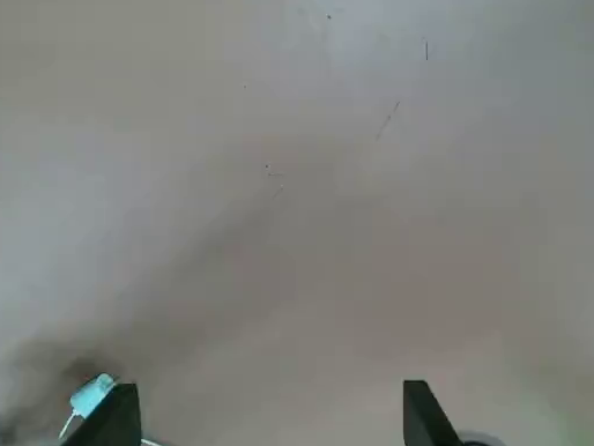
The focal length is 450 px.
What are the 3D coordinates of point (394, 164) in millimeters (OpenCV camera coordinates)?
(101, -60, 462)

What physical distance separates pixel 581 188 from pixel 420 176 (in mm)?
173

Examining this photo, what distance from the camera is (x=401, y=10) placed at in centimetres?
41.9

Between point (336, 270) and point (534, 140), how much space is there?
0.245 meters

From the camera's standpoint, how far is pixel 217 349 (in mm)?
529

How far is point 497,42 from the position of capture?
425 millimetres

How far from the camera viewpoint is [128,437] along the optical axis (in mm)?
132

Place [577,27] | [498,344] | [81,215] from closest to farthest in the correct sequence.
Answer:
[577,27] < [81,215] < [498,344]

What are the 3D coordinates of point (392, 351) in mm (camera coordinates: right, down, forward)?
(113, 153, 527)

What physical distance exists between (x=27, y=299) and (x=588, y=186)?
24.92 inches

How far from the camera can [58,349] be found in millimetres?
533

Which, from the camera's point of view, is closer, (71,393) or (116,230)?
(116,230)

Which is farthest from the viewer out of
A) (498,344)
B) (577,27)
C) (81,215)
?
(498,344)

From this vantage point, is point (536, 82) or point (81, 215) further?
point (81, 215)

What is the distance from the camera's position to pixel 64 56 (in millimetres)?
435

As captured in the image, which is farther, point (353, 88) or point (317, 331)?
point (317, 331)

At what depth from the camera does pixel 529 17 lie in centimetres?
41.9

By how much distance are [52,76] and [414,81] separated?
355 mm

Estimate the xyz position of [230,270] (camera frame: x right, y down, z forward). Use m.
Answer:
(-0.074, 0.054, 0.499)

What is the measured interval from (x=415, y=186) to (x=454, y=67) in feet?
0.399

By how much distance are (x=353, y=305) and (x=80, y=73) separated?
37.4 centimetres

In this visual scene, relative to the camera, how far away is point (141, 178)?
0.470 m

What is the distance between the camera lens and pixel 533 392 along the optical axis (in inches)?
21.32
